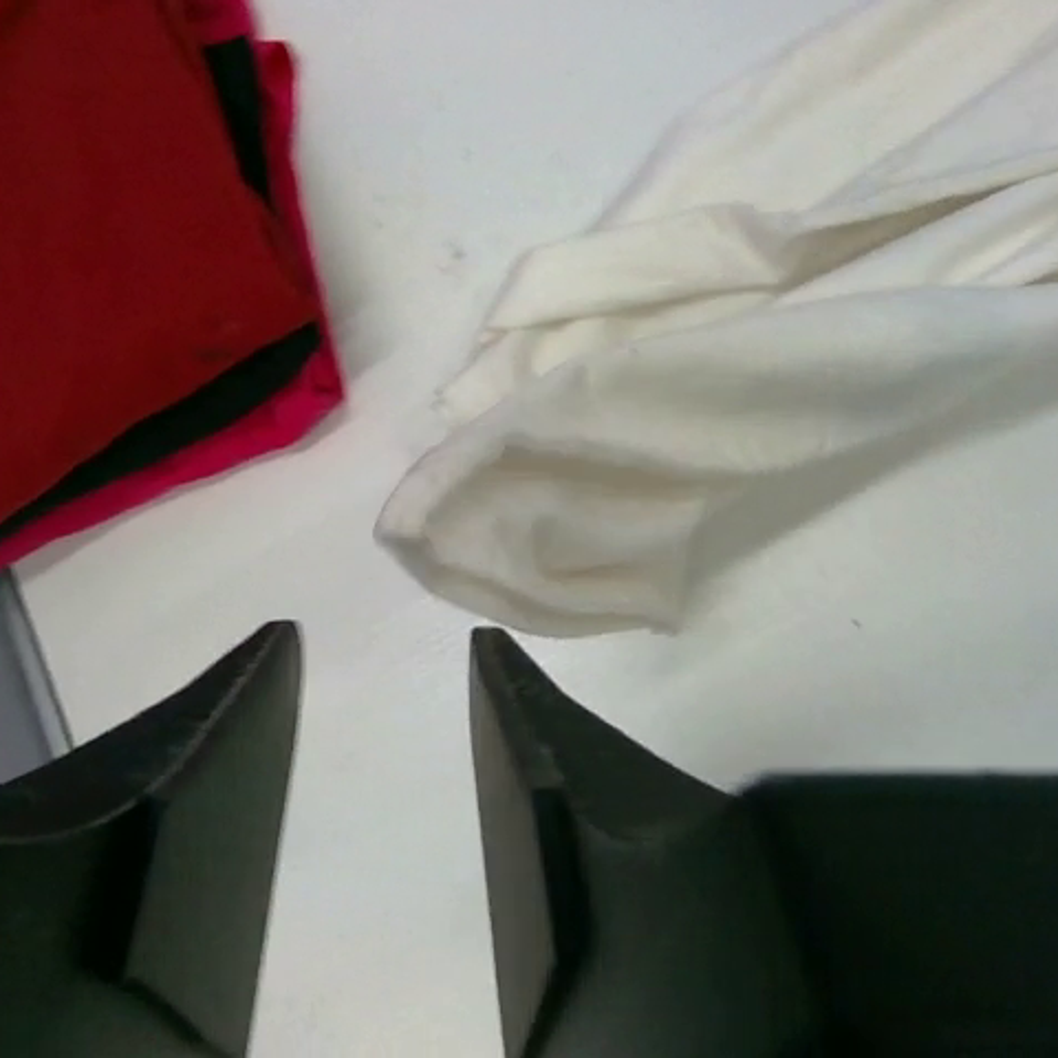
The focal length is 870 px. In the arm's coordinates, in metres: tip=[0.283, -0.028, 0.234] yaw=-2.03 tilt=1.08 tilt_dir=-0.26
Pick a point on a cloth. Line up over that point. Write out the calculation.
Cloth: at (889, 221)
Going straight down, the gripper lands at: (587, 664)
Offset right in the image ≈ 0.122 m
Offset up in the image ≈ 0.166 m
Image right, in the arm's axes = (cos(yaw), sin(yaw)) = (cos(-2.03), sin(-2.03)) = (-0.443, -0.896)
Image up, in the arm's axes = (-sin(yaw), cos(yaw)) = (0.896, -0.443)
Move = offset right * image right + offset up * image up = 0.122 * (-0.443, -0.896) + 0.166 * (0.896, -0.443) = (0.095, -0.183) m
New position = tip + move = (0.283, -0.028) + (0.095, -0.183) = (0.378, -0.211) m
Length of the move = sqrt(0.095^2 + (-0.183)^2) = 0.206 m
Lined up to begin with (within 0.02 m)? 0.206 >= 0.02, so no
